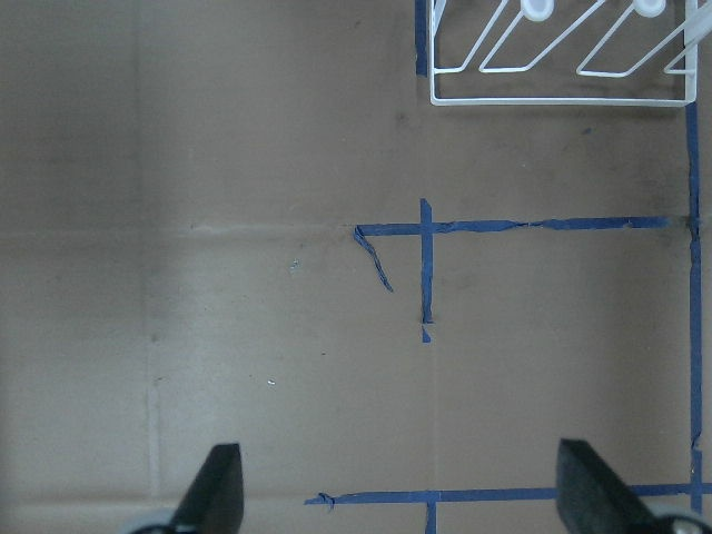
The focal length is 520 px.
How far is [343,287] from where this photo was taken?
461 millimetres

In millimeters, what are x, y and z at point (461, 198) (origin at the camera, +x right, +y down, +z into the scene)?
(91, -61, 459)

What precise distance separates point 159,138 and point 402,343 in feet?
0.924

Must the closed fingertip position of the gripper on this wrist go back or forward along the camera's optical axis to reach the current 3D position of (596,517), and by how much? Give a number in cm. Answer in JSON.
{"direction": "back", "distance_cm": 3.9}

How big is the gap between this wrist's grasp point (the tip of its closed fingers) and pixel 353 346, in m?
0.302

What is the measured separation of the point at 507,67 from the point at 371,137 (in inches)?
5.33

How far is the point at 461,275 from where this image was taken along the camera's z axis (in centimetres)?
46.0

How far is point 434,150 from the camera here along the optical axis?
0.458m

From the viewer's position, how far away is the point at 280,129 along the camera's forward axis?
458mm

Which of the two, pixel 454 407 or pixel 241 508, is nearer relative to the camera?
pixel 241 508

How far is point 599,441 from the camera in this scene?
18.22 inches

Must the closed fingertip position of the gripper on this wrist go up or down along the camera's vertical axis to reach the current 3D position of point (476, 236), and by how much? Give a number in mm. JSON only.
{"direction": "up", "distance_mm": 85}

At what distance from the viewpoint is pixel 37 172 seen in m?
0.459

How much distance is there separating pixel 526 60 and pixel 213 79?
0.909ft

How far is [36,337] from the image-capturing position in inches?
18.19

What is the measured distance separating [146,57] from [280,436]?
0.358m

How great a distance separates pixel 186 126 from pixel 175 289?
5.72 inches

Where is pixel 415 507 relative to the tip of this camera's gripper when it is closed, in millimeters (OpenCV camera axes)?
(39, 159, 304)

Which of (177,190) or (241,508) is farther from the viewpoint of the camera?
(177,190)

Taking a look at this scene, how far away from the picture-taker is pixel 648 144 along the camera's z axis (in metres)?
0.458

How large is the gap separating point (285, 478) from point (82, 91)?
0.389 m

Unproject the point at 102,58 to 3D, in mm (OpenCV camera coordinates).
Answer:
(-226, -185, 457)

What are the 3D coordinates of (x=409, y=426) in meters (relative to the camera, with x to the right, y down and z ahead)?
(0.046, 0.143, 0.463)

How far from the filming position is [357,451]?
1.519 feet

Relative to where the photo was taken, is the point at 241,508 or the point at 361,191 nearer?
the point at 241,508
